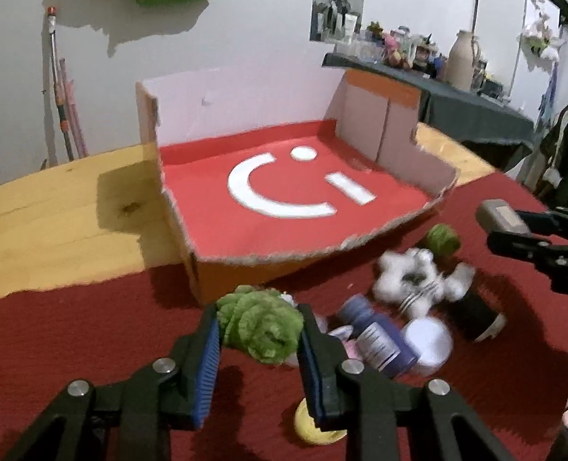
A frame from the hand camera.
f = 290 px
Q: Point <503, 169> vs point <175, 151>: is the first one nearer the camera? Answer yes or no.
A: no
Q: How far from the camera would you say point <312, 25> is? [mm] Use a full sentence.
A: The distance from the camera to point <312, 25> is 1130 mm.
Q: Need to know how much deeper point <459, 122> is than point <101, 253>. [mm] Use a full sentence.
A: In this image, point <459, 122> is behind point <101, 253> by roughly 707 mm.
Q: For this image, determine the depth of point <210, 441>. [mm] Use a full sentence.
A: From the lens, point <210, 441> is about 119 mm away.
